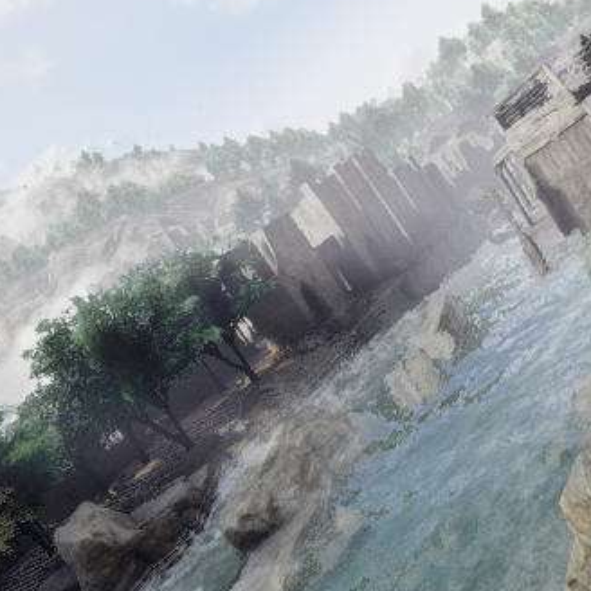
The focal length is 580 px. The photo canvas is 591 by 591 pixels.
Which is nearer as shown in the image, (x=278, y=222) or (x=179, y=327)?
(x=179, y=327)

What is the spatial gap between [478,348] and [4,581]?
101 feet

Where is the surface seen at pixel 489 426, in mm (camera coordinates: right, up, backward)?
(7204, -4684, -21271)

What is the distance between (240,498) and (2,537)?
40.8ft

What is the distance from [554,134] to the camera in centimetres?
3177

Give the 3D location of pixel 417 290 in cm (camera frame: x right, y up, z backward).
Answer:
(1087, 57, -5014)

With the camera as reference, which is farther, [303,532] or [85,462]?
[85,462]

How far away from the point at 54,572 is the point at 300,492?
1523 centimetres

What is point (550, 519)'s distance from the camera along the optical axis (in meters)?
14.7

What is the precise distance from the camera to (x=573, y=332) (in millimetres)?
21908

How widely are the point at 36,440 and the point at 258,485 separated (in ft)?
47.3

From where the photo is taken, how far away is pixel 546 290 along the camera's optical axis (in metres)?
28.3

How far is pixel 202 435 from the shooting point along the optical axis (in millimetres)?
42337

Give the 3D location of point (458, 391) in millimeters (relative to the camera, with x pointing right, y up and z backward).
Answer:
(7528, -4248, -26319)

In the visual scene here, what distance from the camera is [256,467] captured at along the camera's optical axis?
2525 cm

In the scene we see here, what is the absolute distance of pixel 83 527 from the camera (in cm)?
2900

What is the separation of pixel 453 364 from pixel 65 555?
18769mm

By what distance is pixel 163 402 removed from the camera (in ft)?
126

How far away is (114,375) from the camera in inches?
1500

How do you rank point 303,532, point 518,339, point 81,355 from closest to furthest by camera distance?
point 303,532
point 518,339
point 81,355

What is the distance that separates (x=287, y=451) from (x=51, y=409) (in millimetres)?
18362

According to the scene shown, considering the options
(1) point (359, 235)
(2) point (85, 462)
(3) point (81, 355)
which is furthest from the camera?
(1) point (359, 235)

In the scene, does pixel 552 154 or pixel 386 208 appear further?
pixel 386 208
